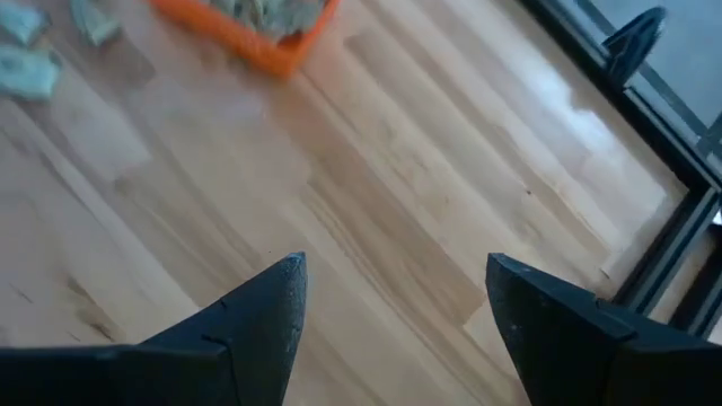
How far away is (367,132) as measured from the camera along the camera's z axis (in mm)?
305

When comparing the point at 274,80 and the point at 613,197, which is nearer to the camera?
the point at 274,80

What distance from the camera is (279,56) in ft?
0.833

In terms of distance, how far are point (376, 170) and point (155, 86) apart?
18.1 cm

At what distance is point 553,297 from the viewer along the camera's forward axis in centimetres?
7.6

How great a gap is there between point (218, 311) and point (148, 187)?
230mm

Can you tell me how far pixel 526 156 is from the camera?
0.334m

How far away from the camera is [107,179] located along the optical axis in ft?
0.839

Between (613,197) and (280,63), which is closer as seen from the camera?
(280,63)

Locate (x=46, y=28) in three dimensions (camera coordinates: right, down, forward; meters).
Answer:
(-0.234, -0.129, 0.267)

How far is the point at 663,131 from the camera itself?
1.158ft

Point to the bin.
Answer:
[249,27]

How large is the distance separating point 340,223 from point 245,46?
0.149m

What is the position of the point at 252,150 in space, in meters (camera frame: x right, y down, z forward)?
(-0.087, -0.041, 0.282)

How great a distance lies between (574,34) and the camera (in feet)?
1.172

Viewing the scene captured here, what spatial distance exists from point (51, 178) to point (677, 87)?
2.090 metres

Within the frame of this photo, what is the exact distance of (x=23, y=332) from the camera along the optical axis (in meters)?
0.228

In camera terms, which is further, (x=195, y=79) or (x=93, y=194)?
(x=195, y=79)
